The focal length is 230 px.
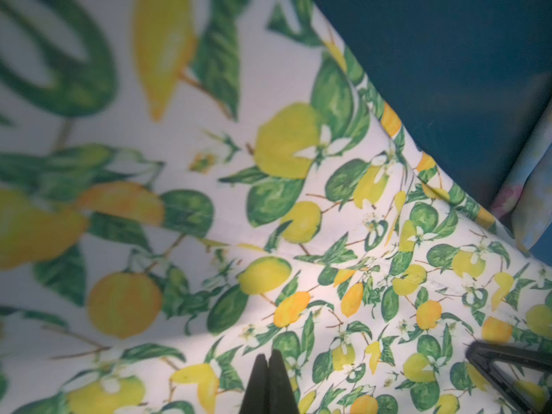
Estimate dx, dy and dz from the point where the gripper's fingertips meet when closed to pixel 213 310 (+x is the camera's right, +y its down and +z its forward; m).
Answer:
(-0.025, -0.009, 0.008)

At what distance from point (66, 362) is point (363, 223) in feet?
0.468

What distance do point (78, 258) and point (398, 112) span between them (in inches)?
6.06

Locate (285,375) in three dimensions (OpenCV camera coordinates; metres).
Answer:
(0.003, 0.051, 0.074)

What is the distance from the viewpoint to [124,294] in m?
0.083

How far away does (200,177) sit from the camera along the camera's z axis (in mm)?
81

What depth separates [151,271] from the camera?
0.280 ft

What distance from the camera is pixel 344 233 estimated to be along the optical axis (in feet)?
0.420

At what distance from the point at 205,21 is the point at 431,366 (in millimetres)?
254

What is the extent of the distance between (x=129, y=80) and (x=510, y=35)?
0.244 meters

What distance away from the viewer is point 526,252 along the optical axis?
0.173 meters

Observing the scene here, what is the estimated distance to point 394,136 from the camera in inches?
4.90

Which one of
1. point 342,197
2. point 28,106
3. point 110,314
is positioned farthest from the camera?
point 342,197

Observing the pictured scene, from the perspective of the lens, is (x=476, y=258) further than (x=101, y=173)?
Yes

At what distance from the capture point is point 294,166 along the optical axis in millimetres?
94

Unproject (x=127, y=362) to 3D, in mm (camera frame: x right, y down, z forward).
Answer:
(-60, 59, 90)

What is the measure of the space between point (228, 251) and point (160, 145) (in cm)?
4.7

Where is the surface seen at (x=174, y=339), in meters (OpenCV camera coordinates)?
(-0.044, 0.053, 0.096)

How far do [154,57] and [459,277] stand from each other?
22.4cm

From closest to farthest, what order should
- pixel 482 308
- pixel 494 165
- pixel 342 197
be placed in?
pixel 342 197, pixel 482 308, pixel 494 165

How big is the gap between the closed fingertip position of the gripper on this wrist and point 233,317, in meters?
0.023

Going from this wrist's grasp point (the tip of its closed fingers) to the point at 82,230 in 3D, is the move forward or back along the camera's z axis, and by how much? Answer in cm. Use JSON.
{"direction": "back", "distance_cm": 2.3}

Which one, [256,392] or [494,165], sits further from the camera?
[494,165]

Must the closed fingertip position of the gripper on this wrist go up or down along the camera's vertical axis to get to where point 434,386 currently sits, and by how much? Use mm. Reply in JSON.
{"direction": "down", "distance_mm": 85}

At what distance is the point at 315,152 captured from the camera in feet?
0.313

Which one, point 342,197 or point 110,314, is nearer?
point 110,314

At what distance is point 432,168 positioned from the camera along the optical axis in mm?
147
